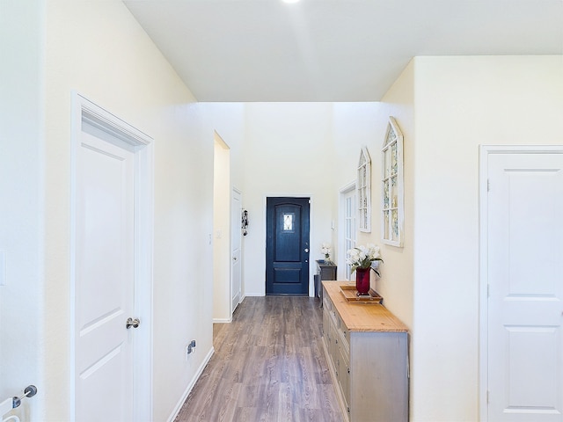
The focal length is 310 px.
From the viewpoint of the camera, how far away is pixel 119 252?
1.70 meters

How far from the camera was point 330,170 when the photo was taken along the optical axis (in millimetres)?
6125

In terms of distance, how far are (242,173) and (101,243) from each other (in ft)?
14.2

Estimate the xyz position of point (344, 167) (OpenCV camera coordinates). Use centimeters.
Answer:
(95, -66, 470)

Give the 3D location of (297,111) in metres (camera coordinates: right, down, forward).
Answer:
(0.32, -1.98, 6.16)

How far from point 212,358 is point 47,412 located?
2.48m

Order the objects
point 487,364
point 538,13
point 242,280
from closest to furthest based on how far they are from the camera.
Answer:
point 538,13, point 487,364, point 242,280

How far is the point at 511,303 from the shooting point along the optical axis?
2033 mm

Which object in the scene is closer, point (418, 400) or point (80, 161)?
point (80, 161)

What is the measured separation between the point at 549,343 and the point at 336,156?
13.2 ft

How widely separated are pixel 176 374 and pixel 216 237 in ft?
7.78

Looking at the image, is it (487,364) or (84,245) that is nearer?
(84,245)

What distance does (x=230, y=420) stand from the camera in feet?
7.64

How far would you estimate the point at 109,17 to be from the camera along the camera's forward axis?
146 cm

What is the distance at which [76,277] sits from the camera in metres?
1.21

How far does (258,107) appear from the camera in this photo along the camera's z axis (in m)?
6.09

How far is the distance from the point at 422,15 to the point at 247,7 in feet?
3.04

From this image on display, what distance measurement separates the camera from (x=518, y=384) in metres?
2.02

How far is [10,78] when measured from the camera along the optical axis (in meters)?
1.06

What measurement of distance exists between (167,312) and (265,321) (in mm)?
2658

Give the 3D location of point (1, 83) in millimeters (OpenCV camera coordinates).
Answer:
(-957, -434, 1061)

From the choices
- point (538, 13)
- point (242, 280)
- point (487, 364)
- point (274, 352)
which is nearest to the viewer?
point (538, 13)

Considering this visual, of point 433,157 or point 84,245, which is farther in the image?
point 433,157
